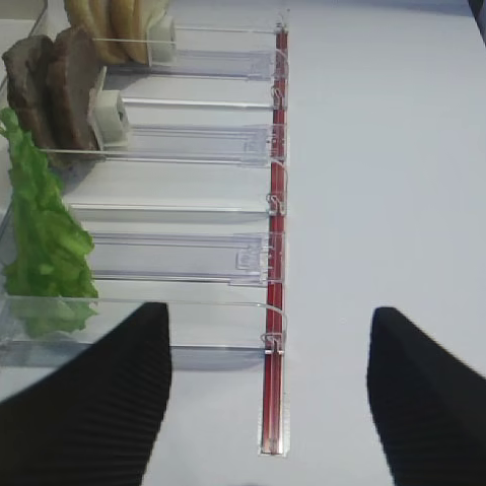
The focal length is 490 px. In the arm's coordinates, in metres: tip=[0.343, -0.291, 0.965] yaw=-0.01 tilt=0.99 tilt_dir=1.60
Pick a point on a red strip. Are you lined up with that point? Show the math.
Red strip: at (276, 203)
Spot straight below the gripper: (290, 461)
Error right in the image ≈ -0.008 m
Error up in the image ≈ 0.175 m
Image right, in the arm's axes = (cos(yaw), sin(yaw)) = (cos(-0.01), sin(-0.01)) = (1.000, -0.010)
Image up, in the arm's axes = (-sin(yaw), cos(yaw)) = (0.010, 1.000)
Move = error right · image right + error up · image up = -0.008 · (1.000, -0.010) + 0.175 · (0.010, 1.000) = (-0.006, 0.175) m
New position = tip + move = (0.343, -0.291) + (-0.006, 0.175) = (0.337, -0.116) m
Distance to move = √((-0.006)² + 0.175²) = 0.175 m
Lined up (within 0.02 m)? 0.175 ≥ 0.02, so no
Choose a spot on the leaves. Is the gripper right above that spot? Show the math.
Leaves: at (46, 245)
Spot straight below the gripper: (290, 461)
Error right in the image ≈ -0.123 m
Error up in the image ≈ 0.091 m
Image right, in the arm's axes = (cos(yaw), sin(yaw)) = (cos(-0.01), sin(-0.01)) = (1.000, -0.010)
Image up, in the arm's axes = (-sin(yaw), cos(yaw)) = (0.010, 1.000)
Move = error right · image right + error up · image up = -0.123 · (1.000, -0.010) + 0.091 · (0.010, 1.000) = (-0.122, 0.092) m
New position = tip + move = (0.343, -0.291) + (-0.122, 0.092) = (0.221, -0.199) m
Distance to move = √((-0.122)² + 0.092²) = 0.153 m
Lined up (within 0.02 m)? 0.153 ≥ 0.02, so no
